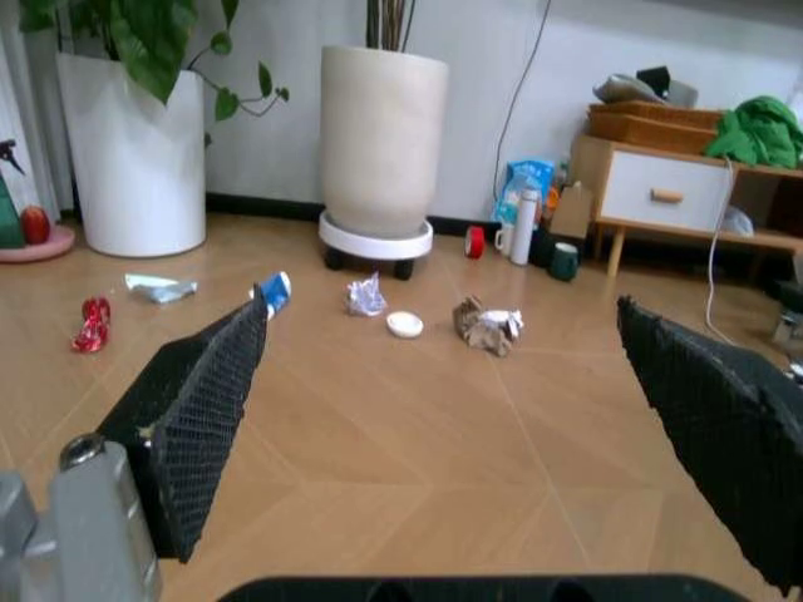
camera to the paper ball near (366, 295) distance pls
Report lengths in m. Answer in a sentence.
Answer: The z-distance from the camera to the paper ball near (366, 295) is 1.082 m.
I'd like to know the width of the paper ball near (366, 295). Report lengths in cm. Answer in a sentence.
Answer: The breadth of the paper ball near (366, 295) is about 9.4 cm.
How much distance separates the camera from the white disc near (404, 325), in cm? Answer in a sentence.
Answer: From where the picture was taken, the white disc near (404, 325) is about 104.1 cm away.
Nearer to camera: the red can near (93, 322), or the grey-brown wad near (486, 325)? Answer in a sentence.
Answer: Of the grey-brown wad near (486, 325) and the red can near (93, 322), the one nearer the lens is the red can.
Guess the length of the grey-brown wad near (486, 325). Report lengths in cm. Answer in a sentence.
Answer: At full length, the grey-brown wad near (486, 325) measures close to 17.8 cm.
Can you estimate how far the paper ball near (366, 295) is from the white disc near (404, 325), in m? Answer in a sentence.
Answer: Taking depth into account, the white disc near (404, 325) and the paper ball near (366, 295) are 0.123 m apart.
